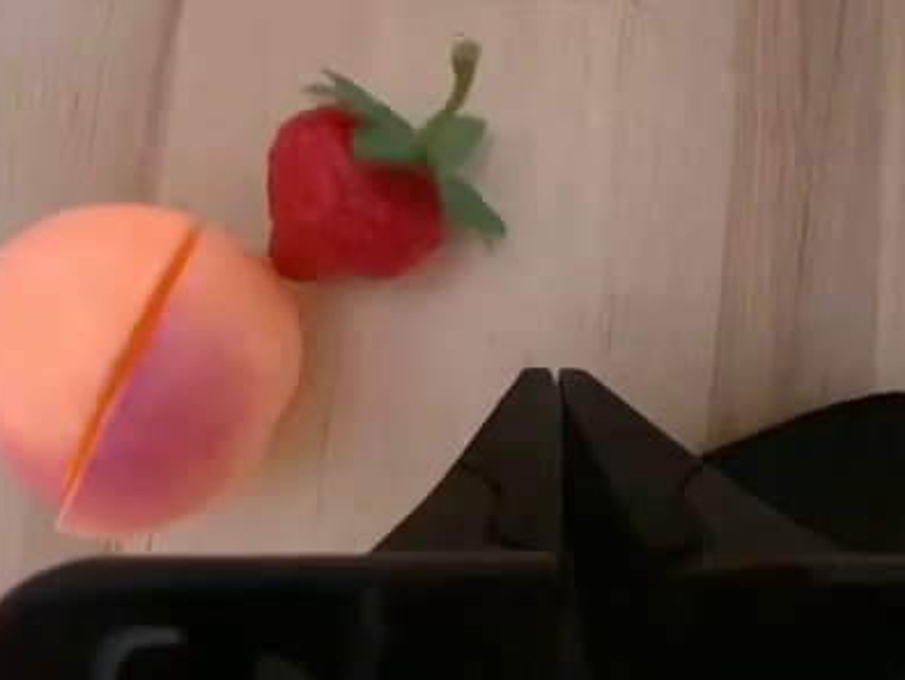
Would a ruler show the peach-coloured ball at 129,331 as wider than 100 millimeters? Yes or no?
no
